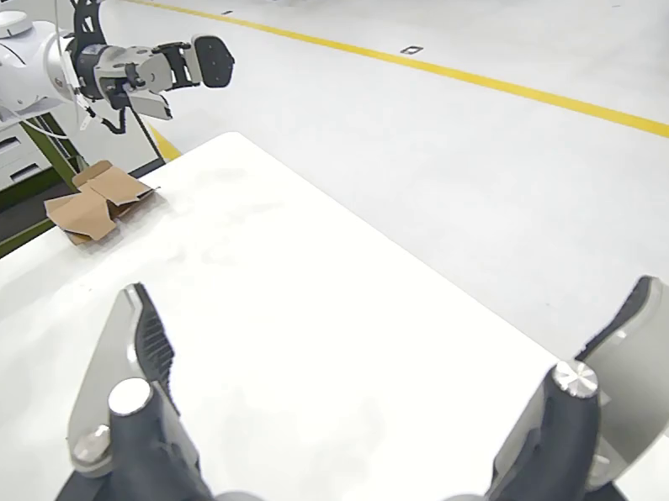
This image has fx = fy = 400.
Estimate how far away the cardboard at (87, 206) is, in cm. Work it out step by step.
Real size ~ 13.6 cm
Edges: (63, 230), (125, 172)
Apparent size = sqrt((125 - 63)**2 + (230 - 172)**2) = 85 px
Distance from the camera = focal length * real size / apparent size = 400 * 13.6 / 85 = 64.0 cm
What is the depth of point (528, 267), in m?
1.179
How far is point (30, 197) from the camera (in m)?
1.067
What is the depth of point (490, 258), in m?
1.221
